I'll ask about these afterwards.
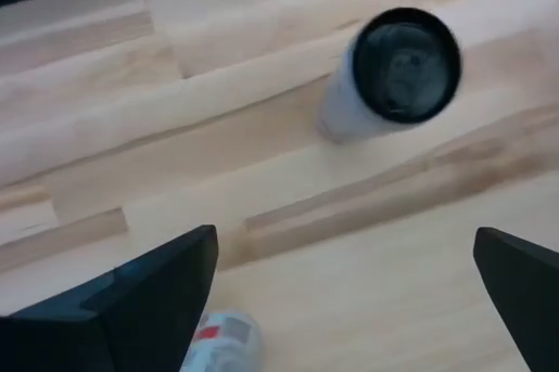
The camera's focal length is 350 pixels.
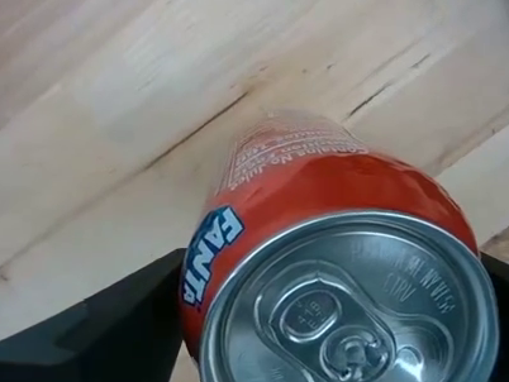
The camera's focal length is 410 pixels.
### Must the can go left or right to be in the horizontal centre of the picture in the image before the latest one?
left

